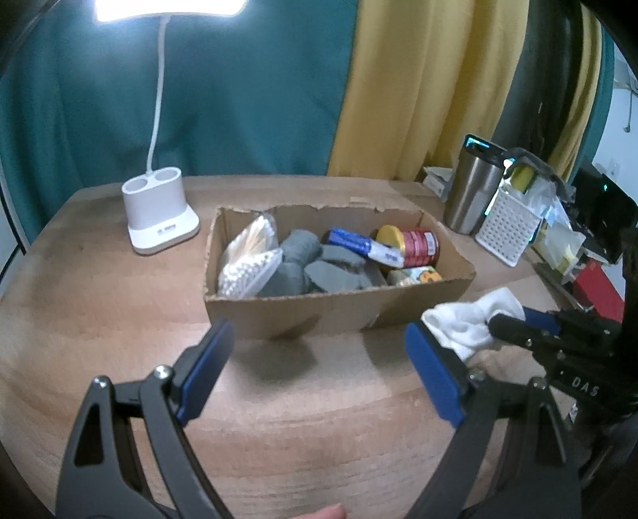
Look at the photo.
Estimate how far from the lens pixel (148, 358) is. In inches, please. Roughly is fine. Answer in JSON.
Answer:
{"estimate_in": 7}
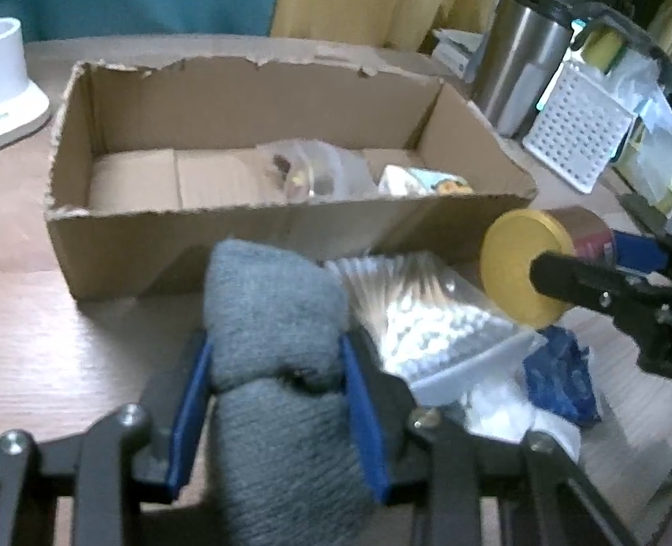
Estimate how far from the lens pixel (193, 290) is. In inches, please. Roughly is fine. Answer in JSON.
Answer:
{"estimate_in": 7}
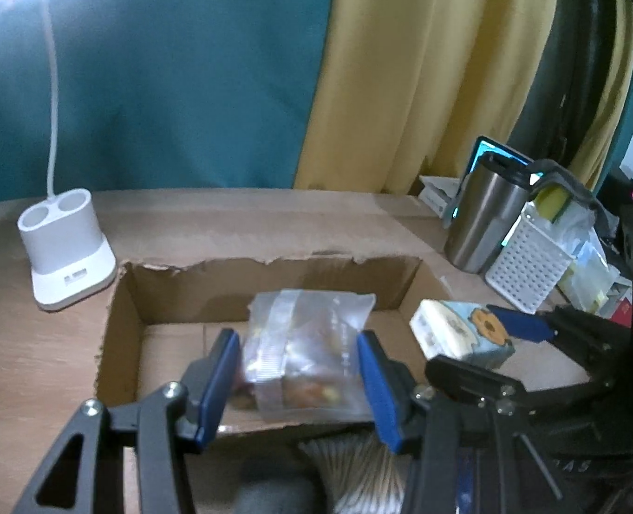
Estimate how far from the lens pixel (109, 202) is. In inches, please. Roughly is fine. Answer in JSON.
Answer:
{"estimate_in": 13}
